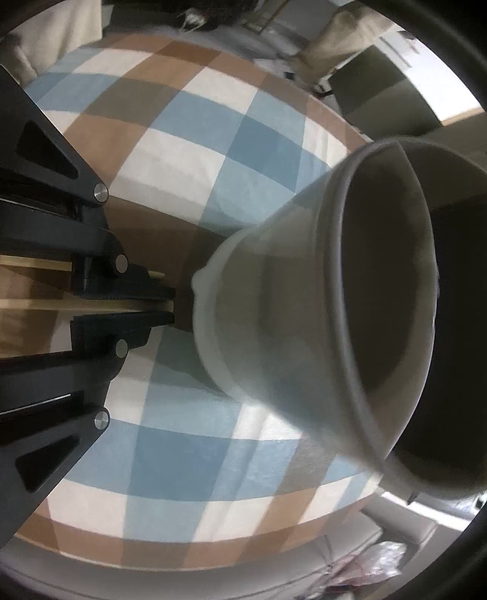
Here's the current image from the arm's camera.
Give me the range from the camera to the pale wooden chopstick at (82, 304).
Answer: ~0.117m
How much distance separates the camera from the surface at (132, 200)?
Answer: ~0.136m
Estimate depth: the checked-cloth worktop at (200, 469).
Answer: ~0.159m
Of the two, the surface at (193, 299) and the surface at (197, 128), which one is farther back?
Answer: The surface at (197, 128)
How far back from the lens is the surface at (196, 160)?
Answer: ~0.162m
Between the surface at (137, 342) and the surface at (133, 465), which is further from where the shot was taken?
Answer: The surface at (133, 465)
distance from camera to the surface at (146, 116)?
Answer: ~0.151m
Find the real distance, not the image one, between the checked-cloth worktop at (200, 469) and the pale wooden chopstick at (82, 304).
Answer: ~0.157m
